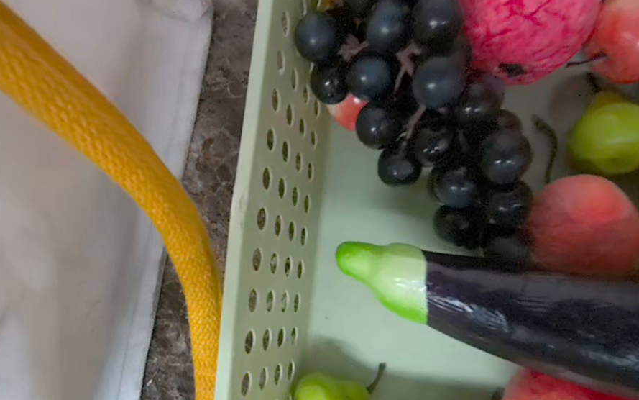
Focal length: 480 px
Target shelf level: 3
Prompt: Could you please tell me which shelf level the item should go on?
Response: The item should go on shelf level 3.

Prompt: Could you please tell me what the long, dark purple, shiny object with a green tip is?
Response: An eggplant

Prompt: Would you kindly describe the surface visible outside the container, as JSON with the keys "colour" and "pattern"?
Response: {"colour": "brownish grey", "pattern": "speckled"}

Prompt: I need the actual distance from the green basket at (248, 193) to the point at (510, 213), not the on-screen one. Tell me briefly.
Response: Roughly 99 millimetres in a straight line.

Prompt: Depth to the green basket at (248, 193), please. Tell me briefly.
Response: It's about 179 millimetres away.

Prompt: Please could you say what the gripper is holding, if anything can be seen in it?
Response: Nothing visible; no gripper in view

